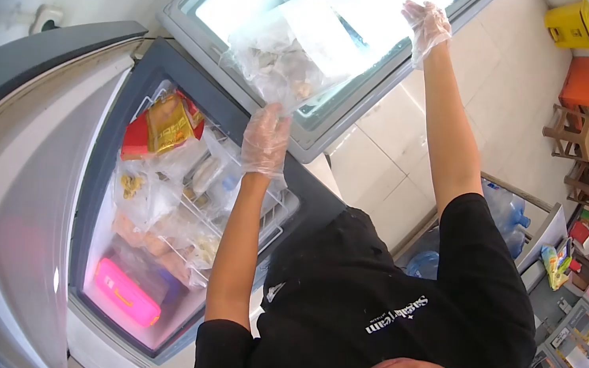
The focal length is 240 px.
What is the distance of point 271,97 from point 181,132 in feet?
0.837

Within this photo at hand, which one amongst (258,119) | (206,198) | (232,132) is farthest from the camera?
(206,198)

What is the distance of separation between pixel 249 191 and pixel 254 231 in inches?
2.69

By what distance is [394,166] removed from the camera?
1388 millimetres

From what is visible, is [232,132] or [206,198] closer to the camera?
[232,132]

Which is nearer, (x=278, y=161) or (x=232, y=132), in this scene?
(x=278, y=161)

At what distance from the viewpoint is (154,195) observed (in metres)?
0.615

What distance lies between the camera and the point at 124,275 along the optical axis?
1.052m

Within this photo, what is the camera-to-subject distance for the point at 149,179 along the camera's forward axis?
58.9 centimetres

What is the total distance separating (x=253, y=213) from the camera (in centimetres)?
40.9

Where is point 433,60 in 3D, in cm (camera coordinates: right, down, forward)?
(24.0, -21.8, 33.5)

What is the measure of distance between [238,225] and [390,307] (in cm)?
26.4

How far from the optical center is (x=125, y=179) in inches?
24.36

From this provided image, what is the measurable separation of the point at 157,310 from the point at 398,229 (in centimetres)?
156.4

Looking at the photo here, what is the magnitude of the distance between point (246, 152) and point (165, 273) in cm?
115.6

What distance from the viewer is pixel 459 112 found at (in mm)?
307

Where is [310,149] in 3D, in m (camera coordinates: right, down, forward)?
(0.033, -0.075, 0.524)

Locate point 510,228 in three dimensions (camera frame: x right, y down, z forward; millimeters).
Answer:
(1200, 269, 949)

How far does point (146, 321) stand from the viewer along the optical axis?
1.047m

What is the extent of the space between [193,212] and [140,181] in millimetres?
193

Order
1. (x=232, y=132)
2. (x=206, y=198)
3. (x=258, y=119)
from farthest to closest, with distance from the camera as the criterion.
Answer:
(x=206, y=198), (x=232, y=132), (x=258, y=119)

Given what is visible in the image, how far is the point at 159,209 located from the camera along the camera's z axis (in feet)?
2.153

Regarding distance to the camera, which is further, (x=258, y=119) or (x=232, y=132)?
(x=232, y=132)
